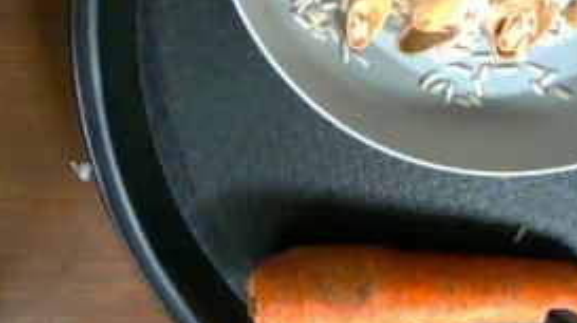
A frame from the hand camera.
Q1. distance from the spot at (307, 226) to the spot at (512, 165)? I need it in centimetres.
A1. 7.0

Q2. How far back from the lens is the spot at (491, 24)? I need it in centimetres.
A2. 20.1

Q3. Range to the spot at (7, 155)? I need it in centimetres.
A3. 21.7

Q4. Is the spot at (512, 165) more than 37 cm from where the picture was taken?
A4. no

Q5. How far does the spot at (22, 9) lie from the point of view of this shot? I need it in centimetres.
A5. 19.5

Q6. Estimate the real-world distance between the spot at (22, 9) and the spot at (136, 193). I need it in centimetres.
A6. 6.4

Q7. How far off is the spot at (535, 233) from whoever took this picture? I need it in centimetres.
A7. 25.0

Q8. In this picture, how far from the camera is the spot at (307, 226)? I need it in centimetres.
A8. 23.9

